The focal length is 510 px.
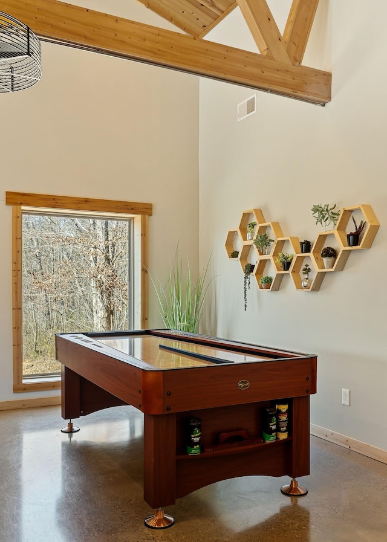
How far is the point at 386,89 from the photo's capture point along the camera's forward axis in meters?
3.71

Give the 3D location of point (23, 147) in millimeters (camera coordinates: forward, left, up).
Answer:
(5207, 1722, 1259)

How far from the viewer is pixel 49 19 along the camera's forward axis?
3.16m

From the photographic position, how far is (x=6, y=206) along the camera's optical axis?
5.14 metres

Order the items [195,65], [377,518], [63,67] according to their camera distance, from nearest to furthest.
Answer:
1. [377,518]
2. [195,65]
3. [63,67]

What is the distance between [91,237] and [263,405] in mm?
3409

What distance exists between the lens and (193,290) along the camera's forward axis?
6105 millimetres

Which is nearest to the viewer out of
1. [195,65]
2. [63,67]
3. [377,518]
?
[377,518]

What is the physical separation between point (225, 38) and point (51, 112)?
2.09 m

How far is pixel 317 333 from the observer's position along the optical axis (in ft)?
14.1

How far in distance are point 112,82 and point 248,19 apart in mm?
2166

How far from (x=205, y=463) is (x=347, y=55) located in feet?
10.7

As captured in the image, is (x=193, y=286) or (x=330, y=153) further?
(x=193, y=286)

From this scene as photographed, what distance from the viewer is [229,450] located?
281 centimetres

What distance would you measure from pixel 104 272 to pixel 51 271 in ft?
1.96

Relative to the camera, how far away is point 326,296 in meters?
4.21

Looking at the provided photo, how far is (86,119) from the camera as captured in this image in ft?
18.1

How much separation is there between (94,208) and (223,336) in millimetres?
1984

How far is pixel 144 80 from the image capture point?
5852 millimetres

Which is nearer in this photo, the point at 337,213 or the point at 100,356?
the point at 100,356

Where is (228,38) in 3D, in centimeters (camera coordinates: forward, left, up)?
(565, -38, 257)

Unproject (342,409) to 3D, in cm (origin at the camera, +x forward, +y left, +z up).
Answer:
(404, -117, -109)

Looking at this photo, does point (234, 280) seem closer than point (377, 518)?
No
